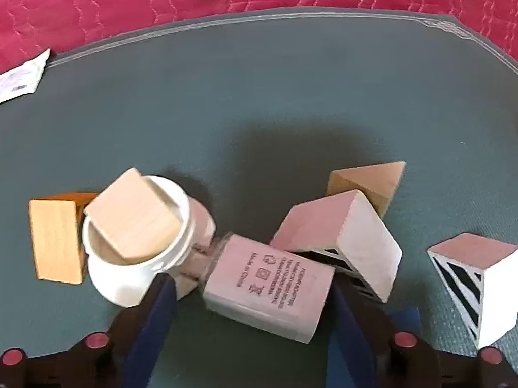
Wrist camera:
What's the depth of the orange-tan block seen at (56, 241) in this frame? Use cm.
Approx. 12.8 centimeters.

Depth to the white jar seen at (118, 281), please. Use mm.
Approx. 123 millimeters.

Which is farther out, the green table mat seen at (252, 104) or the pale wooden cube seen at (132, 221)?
The green table mat.

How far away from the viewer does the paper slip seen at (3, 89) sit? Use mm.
Approx. 285 millimeters.

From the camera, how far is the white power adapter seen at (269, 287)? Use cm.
Approx. 10.7 centimeters.

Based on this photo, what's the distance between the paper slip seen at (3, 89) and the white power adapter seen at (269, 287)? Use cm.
Approx. 40.5 centimeters.

